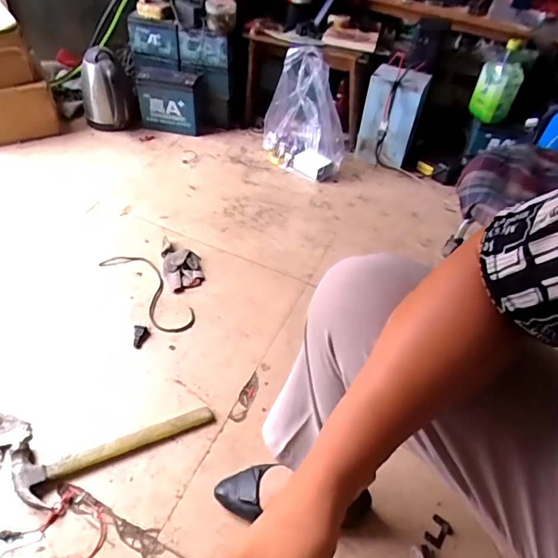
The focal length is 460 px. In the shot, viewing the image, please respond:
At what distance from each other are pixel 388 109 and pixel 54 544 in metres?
1.420

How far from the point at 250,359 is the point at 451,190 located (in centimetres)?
87.3

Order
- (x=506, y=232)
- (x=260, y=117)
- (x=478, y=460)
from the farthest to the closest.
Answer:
1. (x=260, y=117)
2. (x=478, y=460)
3. (x=506, y=232)

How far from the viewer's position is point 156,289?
3.397 ft

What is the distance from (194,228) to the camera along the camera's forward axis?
120.5 centimetres

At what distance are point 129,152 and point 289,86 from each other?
21.14 inches

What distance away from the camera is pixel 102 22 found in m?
1.477

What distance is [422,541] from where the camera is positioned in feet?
2.393

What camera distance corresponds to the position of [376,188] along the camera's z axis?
141.6 centimetres

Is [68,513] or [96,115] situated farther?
[96,115]

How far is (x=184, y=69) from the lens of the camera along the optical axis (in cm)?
147.9

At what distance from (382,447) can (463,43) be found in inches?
63.25

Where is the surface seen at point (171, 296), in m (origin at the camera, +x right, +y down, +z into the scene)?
(-0.241, 0.039, 1.033)

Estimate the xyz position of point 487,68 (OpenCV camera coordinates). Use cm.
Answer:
(58.4, -58.9, 129.5)

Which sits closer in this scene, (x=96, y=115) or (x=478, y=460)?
(x=478, y=460)

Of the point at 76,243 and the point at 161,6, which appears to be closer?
the point at 76,243

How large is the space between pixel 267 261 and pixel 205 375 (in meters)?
0.346

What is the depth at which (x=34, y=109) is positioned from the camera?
1331 mm

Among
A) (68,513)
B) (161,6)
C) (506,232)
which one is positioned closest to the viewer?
(506,232)

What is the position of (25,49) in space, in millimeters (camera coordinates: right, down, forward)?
(-702, -638, 1283)

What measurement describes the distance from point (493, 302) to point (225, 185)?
106.0cm

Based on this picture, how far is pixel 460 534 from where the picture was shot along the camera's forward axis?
0.741m

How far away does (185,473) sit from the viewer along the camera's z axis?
0.774 metres
